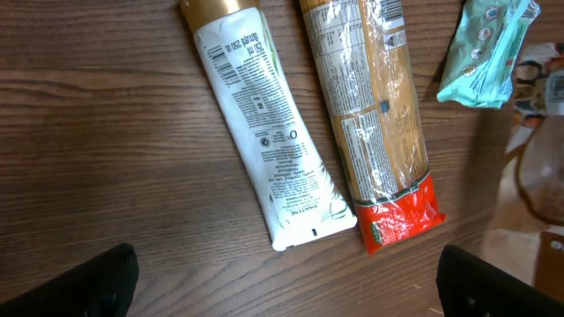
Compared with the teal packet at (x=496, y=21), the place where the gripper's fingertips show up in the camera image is lower.
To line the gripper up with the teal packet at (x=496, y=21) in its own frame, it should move 7.7 inches to the right and 2.8 inches up.
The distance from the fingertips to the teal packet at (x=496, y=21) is 11.9 inches.
